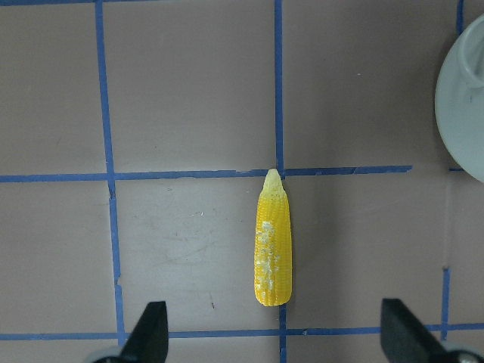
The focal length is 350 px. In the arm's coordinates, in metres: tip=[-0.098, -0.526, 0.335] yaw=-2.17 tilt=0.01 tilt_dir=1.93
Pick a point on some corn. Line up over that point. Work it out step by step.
Corn: at (273, 252)
Going straight down, the gripper lands at: (253, 197)
Error right in the image ≈ 0.026 m
Error up in the image ≈ -0.073 m
Image right, in the arm's axes = (cos(yaw), sin(yaw)) = (cos(-2.17), sin(-2.17)) = (-0.564, -0.826)
Image up, in the arm's axes = (-sin(yaw), cos(yaw)) = (0.826, -0.564)
Move = error right * image right + error up * image up = 0.026 * (-0.564, -0.826) + (-0.073) * (0.826, -0.564) = (-0.075, 0.020) m
New position = tip + move = (-0.098, -0.526) + (-0.075, 0.020) = (-0.173, -0.506) m
Distance to move = sqrt((-0.075)^2 + 0.020^2) = 0.078 m
Already lined up (within 0.02 m)? 0.078 >= 0.02, so no
